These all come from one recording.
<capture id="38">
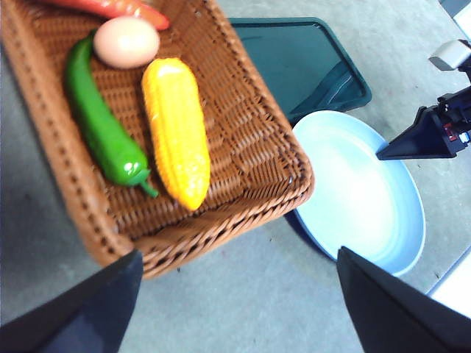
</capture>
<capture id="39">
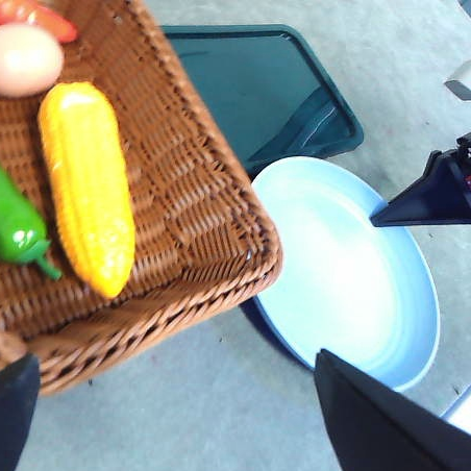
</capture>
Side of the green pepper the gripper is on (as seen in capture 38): right
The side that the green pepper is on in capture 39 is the left.
